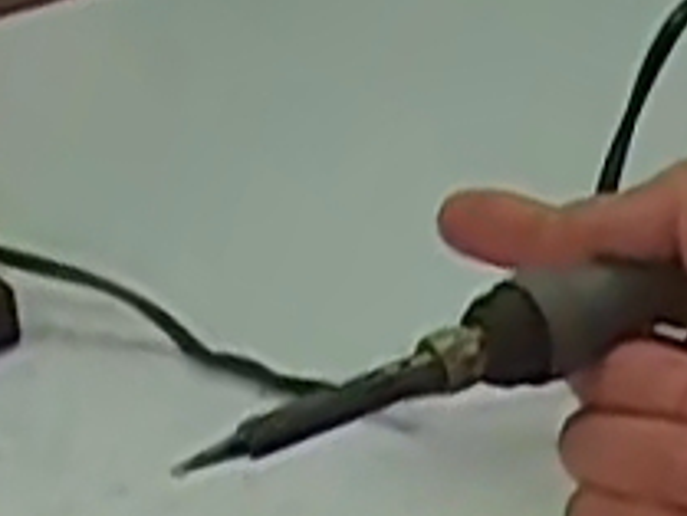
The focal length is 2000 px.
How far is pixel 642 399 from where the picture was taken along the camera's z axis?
1.275 ft

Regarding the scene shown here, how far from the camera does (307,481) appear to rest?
1.415 feet

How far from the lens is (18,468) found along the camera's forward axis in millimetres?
449

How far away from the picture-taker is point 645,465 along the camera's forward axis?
0.384 m

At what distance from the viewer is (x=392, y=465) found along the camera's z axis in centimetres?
43.9

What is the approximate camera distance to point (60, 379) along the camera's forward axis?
476mm

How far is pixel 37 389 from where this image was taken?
472 mm

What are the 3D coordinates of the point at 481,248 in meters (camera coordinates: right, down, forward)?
(0.030, -0.002, 0.441)

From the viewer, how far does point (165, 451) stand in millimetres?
444

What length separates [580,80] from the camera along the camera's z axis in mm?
794

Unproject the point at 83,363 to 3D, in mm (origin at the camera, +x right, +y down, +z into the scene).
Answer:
(-63, 25, 481)

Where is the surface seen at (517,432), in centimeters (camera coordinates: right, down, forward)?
(4.0, 4.0, 45.4)
